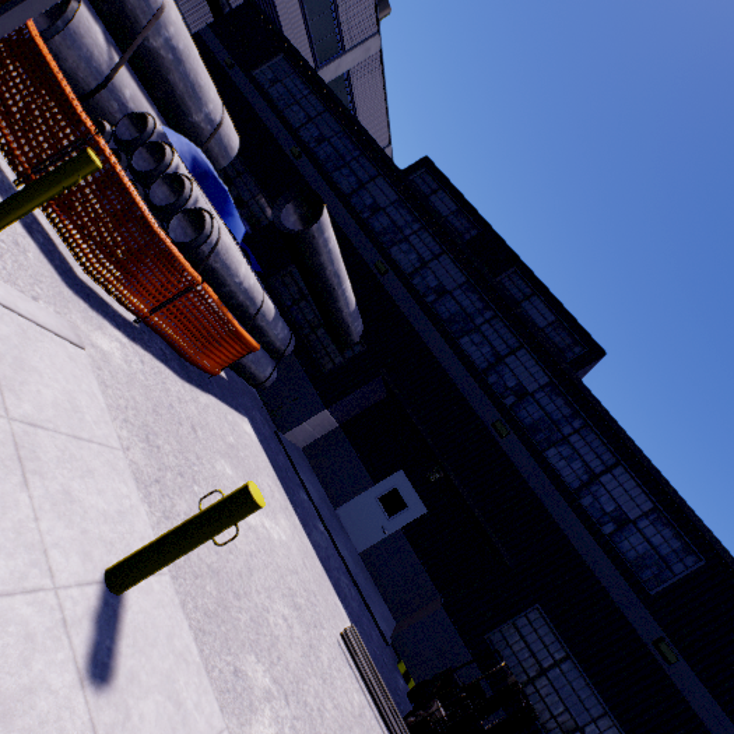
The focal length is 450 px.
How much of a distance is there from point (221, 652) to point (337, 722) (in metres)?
2.53

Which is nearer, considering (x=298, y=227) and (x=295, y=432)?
(x=298, y=227)

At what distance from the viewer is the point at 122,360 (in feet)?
18.6

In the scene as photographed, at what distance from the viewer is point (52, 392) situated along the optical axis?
3607mm

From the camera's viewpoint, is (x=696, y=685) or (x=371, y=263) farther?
(x=371, y=263)

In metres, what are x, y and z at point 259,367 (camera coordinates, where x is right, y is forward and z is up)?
(-3.01, 12.22, -0.03)

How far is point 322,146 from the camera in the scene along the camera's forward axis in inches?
663

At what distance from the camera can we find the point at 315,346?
1397 cm

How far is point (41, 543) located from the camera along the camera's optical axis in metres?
2.59

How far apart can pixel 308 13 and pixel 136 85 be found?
1833 centimetres

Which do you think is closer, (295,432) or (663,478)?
(663,478)

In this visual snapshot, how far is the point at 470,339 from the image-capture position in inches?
527

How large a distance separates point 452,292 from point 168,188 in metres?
8.28

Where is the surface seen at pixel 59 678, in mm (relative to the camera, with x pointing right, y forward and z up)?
(-1643, 2175, -1665)

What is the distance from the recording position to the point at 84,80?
9950 mm

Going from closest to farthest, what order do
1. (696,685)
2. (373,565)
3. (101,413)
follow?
(101,413) → (696,685) → (373,565)

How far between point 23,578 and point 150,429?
9.96 ft

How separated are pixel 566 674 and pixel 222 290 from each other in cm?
1169

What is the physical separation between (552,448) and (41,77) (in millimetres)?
12491

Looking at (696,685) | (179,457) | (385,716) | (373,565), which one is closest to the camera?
(179,457)

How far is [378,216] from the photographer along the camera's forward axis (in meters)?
15.4

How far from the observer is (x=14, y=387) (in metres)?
3.20

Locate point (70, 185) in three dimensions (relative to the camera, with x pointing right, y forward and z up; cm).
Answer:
(-303, 451, 184)
